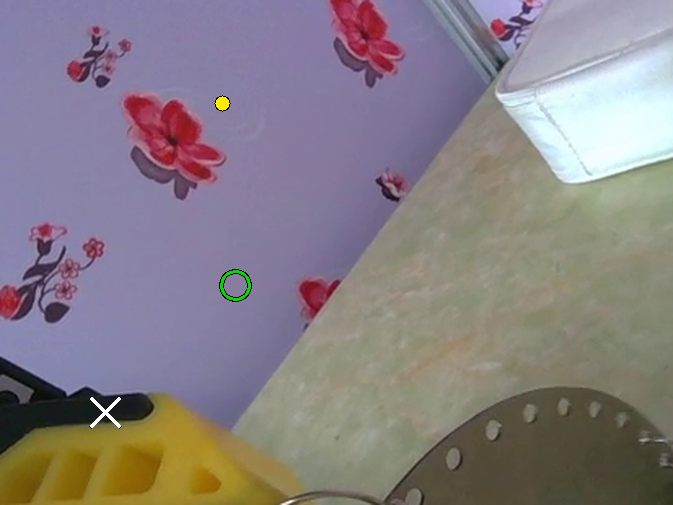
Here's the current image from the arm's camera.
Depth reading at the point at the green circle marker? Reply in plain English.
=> By my estimate, the point at the green circle marker is 29.7 inches from the camera.
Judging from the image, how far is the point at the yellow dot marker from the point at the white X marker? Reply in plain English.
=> Measured in 3D, the distance from the point at the yellow dot marker to the point at the white X marker is 26.0 inches.
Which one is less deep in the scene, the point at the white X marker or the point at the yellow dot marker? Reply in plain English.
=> In this photo, of the point at the white X marker and the point at the yellow dot marker, the one closer to the camera is the point at the white X marker.
